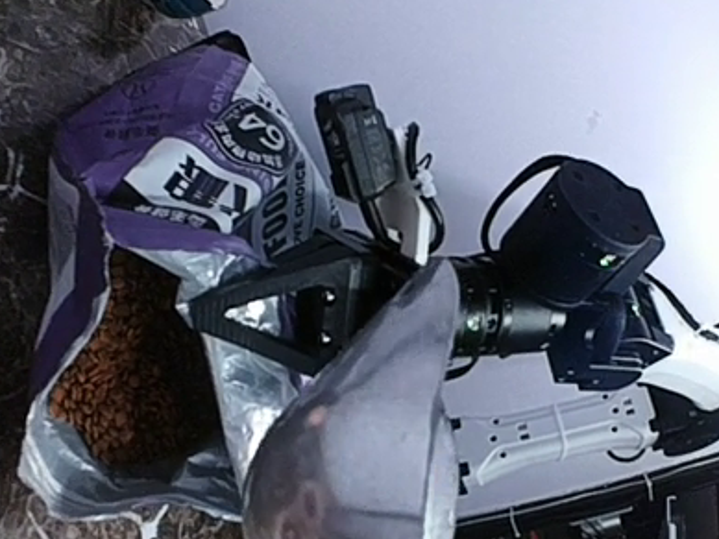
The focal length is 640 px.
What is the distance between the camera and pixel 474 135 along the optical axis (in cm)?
73.9

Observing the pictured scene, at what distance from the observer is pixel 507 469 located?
0.573 m

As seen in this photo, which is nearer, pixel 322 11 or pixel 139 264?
pixel 139 264

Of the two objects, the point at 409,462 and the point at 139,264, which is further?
the point at 139,264

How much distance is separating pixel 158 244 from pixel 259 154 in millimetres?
104

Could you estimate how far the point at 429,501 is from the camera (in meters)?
0.091

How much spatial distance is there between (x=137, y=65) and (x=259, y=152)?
24.5 centimetres

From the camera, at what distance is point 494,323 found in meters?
0.328

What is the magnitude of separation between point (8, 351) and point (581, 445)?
1.565ft

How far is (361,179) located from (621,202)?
0.433 feet

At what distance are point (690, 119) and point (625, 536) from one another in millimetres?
600

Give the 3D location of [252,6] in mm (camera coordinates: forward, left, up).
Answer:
(738, 136, 327)

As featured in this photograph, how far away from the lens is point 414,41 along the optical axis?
0.721 meters

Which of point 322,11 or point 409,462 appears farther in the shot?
point 322,11

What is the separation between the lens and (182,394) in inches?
14.68

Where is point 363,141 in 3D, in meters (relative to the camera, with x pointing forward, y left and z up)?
(0.290, -0.001, 0.059)

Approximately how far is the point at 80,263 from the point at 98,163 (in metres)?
0.056

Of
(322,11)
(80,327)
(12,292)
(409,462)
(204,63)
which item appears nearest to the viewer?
(409,462)

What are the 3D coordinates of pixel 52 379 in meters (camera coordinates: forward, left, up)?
(0.230, 0.123, -0.042)

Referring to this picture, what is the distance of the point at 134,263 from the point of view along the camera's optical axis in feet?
1.180

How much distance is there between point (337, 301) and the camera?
296mm

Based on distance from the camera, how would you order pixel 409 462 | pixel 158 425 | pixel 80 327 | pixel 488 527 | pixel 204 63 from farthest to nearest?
1. pixel 488 527
2. pixel 204 63
3. pixel 158 425
4. pixel 80 327
5. pixel 409 462

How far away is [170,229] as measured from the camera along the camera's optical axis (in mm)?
252
